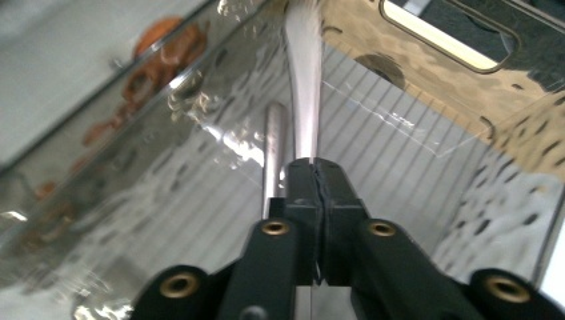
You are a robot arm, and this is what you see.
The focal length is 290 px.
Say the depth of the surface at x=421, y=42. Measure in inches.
7.6 inches.
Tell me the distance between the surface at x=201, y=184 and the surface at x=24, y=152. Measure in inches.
3.5 inches.
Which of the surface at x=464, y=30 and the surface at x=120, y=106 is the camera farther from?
The surface at x=464, y=30.
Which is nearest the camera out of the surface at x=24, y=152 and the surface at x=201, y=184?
The surface at x=24, y=152.
